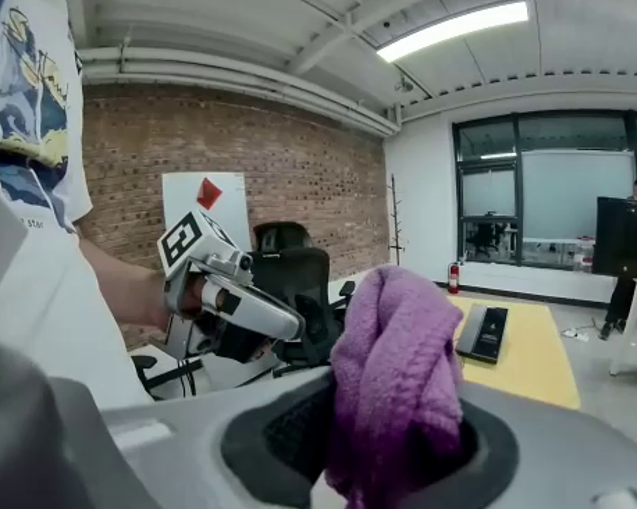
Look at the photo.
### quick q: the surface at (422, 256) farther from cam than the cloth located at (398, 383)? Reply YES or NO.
YES.

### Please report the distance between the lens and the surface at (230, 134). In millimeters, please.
1733 mm.

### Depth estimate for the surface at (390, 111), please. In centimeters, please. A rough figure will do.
263 cm.

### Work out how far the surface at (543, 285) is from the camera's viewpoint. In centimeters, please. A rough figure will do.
154 cm.

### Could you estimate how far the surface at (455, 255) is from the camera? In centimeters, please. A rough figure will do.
250 cm.

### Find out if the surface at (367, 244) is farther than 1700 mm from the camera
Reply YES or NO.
YES.

